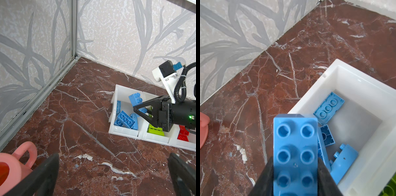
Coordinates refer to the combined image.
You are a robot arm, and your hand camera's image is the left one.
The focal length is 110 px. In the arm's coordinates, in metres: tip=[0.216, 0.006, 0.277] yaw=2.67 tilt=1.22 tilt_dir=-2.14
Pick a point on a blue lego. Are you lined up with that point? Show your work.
Blue lego: pixel (136, 100)
Going straight down, the gripper lands at: (83, 190)
Gap right in the image ≈ 0.107 m
Gap up in the image ≈ 0.185 m
Image right, in the arm's axes = (cos(yaw), sin(yaw)) = (cos(2.67), sin(2.67)) = (-0.891, 0.454)
Image up, in the arm's axes = (-sin(yaw), cos(yaw)) = (-0.454, -0.891)
Move = gap right × image right + gap up × image up = 0.107 × (-0.891, 0.454) + 0.185 × (-0.454, -0.891) = (-0.179, -0.116) m
Target = tip + move = (0.216, 0.006) + (-0.179, -0.116) = (0.037, -0.110) m
Distance to move = √((-0.179)² + (-0.116)²) = 0.213 m
Lined up (within 0.02 m)? 0.213 ≥ 0.02, so no
